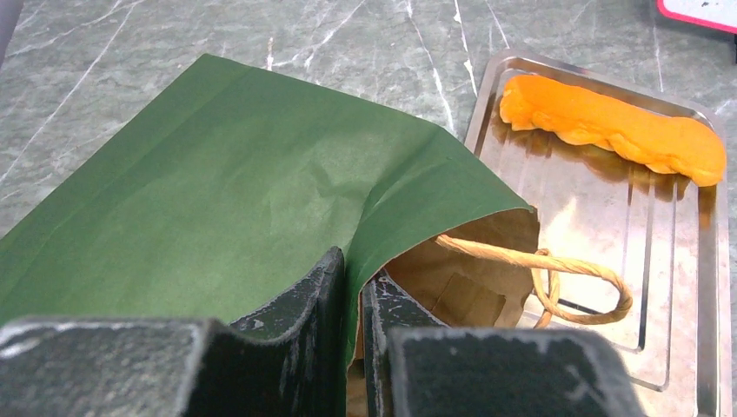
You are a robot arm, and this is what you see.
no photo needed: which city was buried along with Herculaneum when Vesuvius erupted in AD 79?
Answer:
Pompeii
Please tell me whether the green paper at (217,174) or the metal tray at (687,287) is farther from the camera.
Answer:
Probably the metal tray.
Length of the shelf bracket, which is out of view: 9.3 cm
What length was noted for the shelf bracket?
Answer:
The shelf bracket is 9.3 cm long.
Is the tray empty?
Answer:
No, there's a lumpy orange item on it.
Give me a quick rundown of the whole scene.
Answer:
A green paper bag with a twisted tan handle lies on a grey marble-look surface, with dark gripper fingers at its rim. To the right is a shiny metal tray with a lumpy orange object on it. A bit of something with a pink edge shows in the top right corner.
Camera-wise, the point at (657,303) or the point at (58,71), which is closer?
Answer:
The point at (657,303).
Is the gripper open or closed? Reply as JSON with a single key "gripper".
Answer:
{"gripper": "closed"}
